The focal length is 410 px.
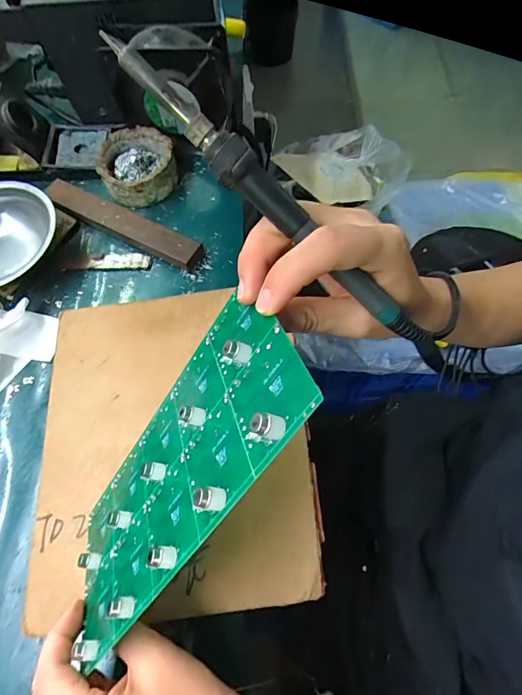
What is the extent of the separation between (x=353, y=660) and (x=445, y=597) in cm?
14.8

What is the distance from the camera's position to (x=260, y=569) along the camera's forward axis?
29.0 centimetres

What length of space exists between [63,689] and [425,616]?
12.29 inches

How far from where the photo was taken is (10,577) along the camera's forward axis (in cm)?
31.4

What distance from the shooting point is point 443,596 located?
1.204 ft

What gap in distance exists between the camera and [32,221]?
0.442 m

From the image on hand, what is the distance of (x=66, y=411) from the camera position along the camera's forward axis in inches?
13.91

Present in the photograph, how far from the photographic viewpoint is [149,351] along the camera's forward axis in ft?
1.197

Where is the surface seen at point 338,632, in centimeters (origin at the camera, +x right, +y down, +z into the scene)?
(8.5, 31.2, 44.9)

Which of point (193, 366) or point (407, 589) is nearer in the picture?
point (193, 366)

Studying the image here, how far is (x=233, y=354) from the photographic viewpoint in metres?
0.194

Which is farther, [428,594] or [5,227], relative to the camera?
[5,227]

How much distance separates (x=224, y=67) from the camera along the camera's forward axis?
16.76 inches

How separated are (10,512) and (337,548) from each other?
340mm

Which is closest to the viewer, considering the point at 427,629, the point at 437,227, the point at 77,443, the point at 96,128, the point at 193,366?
the point at 193,366

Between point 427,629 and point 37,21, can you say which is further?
point 37,21

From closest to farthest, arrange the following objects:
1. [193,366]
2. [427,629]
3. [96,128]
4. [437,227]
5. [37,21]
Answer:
1. [193,366]
2. [427,629]
3. [37,21]
4. [96,128]
5. [437,227]

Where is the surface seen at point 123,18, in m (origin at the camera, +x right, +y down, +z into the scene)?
(-0.141, -0.338, 0.421)

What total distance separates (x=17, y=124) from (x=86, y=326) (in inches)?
10.15

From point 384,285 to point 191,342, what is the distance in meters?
0.204

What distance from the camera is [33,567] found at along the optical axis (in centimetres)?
30.2

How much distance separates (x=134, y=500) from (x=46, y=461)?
0.417 ft

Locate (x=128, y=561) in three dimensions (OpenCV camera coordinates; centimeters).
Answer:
(-7.5, 12.1, 23.0)
